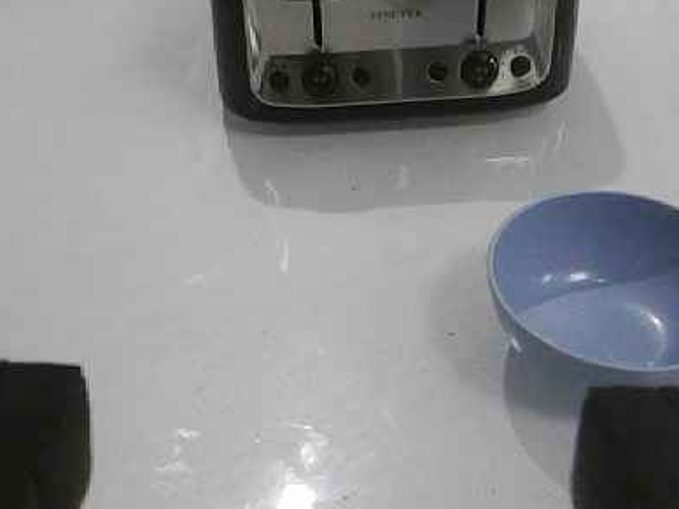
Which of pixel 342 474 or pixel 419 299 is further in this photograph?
pixel 419 299

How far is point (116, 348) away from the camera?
50.4 centimetres

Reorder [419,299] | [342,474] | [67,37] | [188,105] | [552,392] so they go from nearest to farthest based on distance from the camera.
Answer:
1. [342,474]
2. [552,392]
3. [419,299]
4. [188,105]
5. [67,37]

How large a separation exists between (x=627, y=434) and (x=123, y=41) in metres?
0.748

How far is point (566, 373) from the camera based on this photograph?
0.428 metres

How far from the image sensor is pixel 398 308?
517 mm

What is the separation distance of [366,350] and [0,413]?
40.2cm

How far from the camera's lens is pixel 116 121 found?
2.237ft

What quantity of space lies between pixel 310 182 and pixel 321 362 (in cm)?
16.7

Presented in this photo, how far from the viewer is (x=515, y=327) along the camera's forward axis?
0.433 metres

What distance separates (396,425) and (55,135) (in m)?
0.380

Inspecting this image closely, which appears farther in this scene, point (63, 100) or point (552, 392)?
point (63, 100)

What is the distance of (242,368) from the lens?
1.605 ft

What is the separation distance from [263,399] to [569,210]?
0.681 feet

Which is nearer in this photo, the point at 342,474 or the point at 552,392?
the point at 342,474

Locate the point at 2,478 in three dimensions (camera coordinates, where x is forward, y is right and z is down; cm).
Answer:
(8.6, -3.3, 2.2)

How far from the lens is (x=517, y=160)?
61.9 cm

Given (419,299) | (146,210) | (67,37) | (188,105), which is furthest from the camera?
(67,37)

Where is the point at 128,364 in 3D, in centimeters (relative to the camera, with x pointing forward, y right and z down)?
(49.6, -12.1, 6.3)

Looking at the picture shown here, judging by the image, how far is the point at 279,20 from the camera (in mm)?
595

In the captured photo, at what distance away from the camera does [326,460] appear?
441 millimetres

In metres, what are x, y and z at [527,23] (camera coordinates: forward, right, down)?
(0.605, 0.133, -0.164)

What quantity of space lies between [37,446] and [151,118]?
0.617 meters
